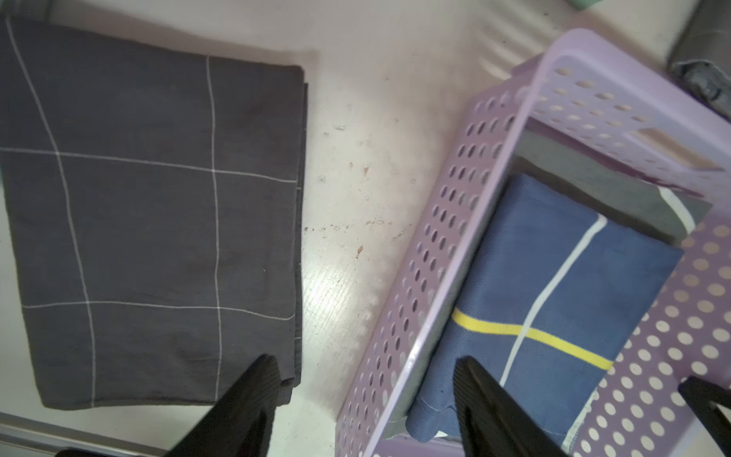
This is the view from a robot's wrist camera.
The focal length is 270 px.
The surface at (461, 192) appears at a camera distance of 6.5 in.
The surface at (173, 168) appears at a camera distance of 6.8 in.
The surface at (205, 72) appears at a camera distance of 6.1 in.
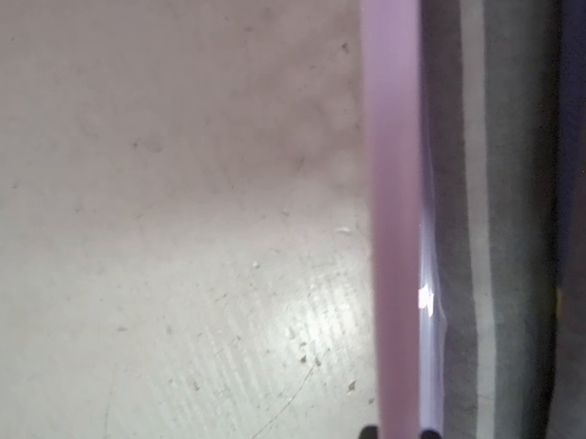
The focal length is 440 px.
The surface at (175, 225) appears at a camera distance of 5.7 in.
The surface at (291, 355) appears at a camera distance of 6.1 in.
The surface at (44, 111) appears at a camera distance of 5.4 in.
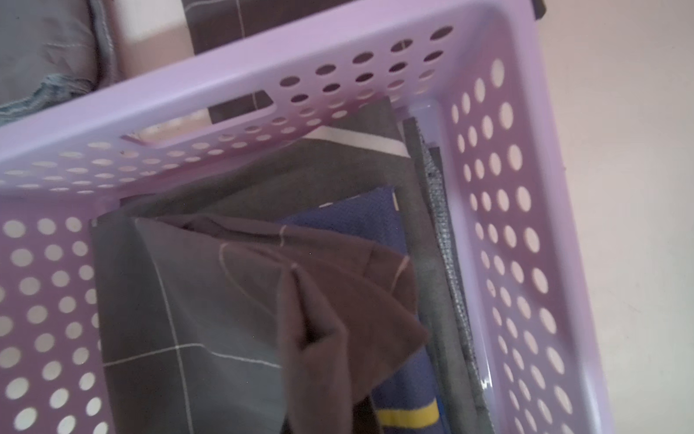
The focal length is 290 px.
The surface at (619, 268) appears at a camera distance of 6.9 in.
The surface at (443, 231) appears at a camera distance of 6.6 in.
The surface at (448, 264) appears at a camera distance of 6.7 in.
